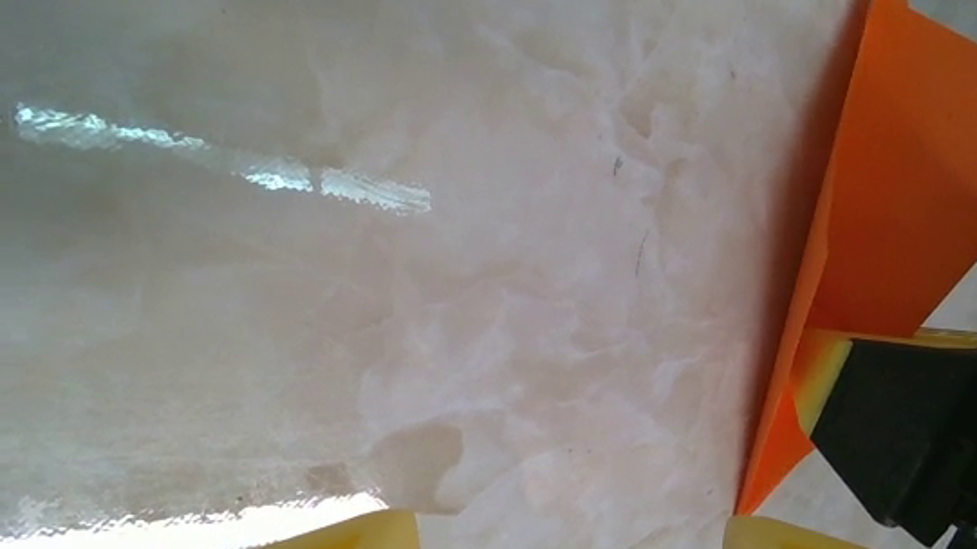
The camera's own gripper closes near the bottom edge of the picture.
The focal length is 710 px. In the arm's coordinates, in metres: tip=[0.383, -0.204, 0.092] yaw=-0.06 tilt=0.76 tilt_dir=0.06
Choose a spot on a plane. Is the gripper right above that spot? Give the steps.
Plane: pixel (930, 174)
Spot straight below the gripper: (319, 359)
Gap right in the picture ≈ 0.205 m
Gap up in the picture ≈ 0.014 m
Picture right, in the arm's axes = (cos(yaw), sin(yaw)) = (cos(-0.06), sin(-0.06)) = (0.998, -0.060)
Picture up, in the arm's axes = (-sin(yaw), cos(yaw)) = (0.060, 0.998)
Move = gap right × picture right + gap up × picture up = 0.205 × (0.998, -0.060) + 0.014 × (0.060, 0.998) = (0.205, 0.002) m
Goal = tip + move = (0.383, -0.204) + (0.205, 0.002) = (0.588, -0.202) m
Distance to move = √(0.205² + 0.002²) = 0.205 m
Lined up (within 0.02 m)? 0.205 ≥ 0.02, so no
